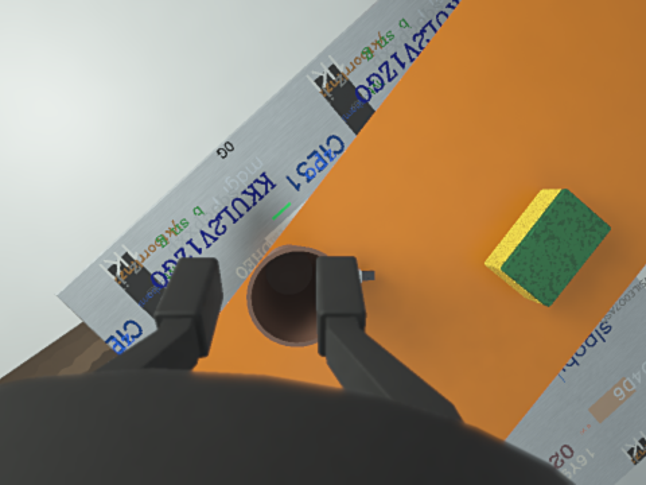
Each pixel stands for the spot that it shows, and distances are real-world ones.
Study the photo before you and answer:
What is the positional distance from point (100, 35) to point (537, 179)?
1056 millimetres

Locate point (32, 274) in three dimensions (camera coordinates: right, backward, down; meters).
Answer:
(-0.734, -1.046, 0.080)

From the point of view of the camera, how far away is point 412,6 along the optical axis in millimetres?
365

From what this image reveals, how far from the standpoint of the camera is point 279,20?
106.6cm

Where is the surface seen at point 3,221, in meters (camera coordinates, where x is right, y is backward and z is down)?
(-0.794, -1.023, -0.051)

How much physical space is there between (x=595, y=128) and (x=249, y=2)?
0.924 meters

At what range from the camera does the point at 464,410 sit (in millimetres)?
411

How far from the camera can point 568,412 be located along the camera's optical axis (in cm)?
42.7

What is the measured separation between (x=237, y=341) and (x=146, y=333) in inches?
3.10

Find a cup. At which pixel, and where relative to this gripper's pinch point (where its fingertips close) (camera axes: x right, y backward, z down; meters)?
(285, 295), offset (-0.019, -0.265, 0.038)

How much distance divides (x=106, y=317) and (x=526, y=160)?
1.294 feet

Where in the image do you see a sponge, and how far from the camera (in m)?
(548, 245), 0.369 m

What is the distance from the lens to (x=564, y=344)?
1.372ft

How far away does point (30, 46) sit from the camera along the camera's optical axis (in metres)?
0.992

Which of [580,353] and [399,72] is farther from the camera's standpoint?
[580,353]

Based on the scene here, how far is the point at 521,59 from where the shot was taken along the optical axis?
383mm

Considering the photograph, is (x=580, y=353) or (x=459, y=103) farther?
(x=580, y=353)

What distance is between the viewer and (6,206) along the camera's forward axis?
1.021 m
